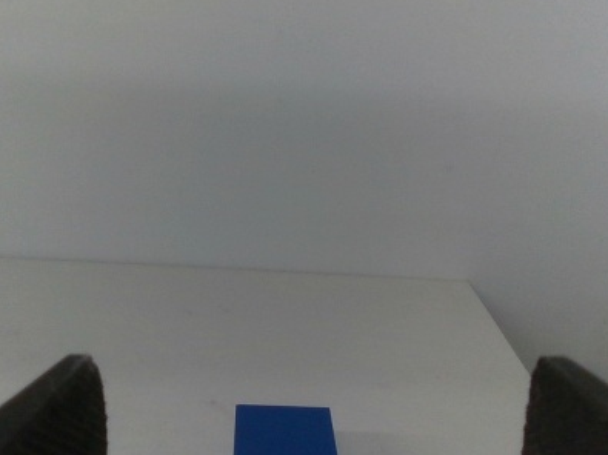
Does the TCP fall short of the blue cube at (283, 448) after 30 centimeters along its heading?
No
